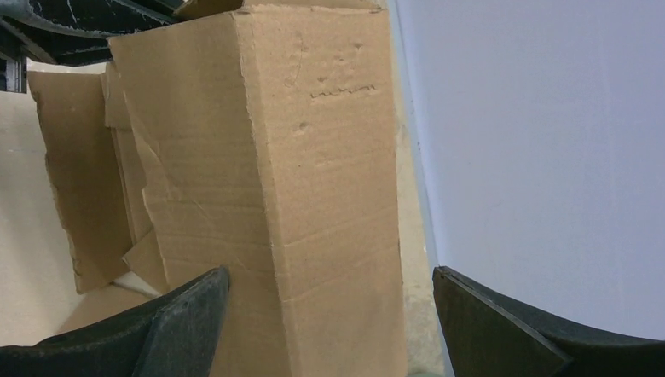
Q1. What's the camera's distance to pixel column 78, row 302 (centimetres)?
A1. 32.4

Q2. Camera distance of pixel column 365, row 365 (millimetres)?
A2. 159

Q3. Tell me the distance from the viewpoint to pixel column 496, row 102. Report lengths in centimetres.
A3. 46.2

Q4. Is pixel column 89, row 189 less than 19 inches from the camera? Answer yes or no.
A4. yes

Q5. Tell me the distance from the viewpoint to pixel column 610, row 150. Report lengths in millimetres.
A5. 378

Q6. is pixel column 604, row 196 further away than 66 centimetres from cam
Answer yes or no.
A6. no

